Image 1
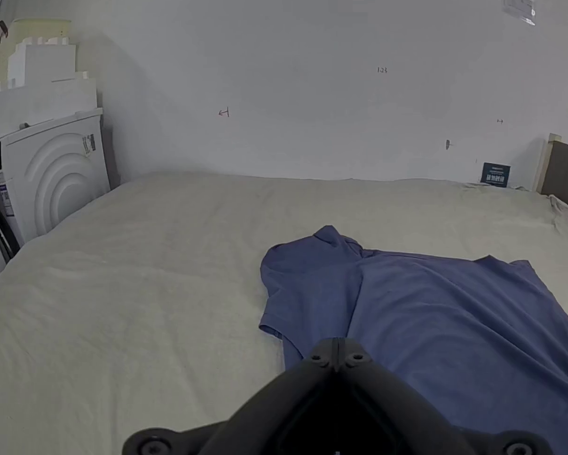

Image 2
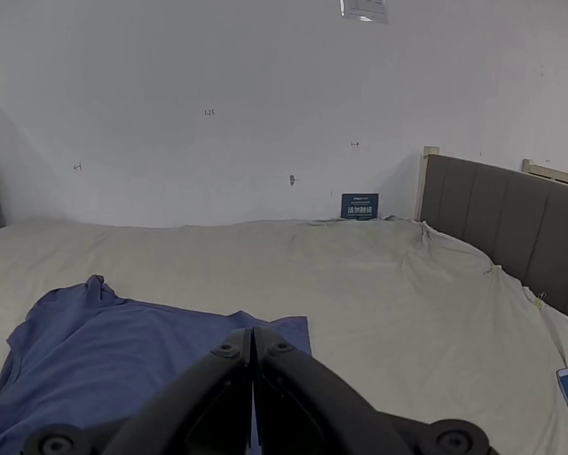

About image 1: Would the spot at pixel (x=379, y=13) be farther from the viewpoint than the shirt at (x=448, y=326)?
Yes
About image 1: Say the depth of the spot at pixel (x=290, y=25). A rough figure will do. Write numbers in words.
Eight hundred sixty-four millimetres
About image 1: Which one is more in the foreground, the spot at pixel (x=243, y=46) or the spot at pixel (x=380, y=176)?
The spot at pixel (x=243, y=46)
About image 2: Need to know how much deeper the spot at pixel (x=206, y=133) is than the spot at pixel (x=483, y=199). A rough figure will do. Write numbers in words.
Three hundred millimetres
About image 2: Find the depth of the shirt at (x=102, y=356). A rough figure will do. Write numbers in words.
Three hundred ninety-six millimetres
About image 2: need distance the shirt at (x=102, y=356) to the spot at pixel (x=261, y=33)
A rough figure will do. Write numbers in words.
One thousand one hundred eighty-one millimetres
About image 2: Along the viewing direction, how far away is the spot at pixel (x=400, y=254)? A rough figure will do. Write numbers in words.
Eight hundred twenty-nine millimetres
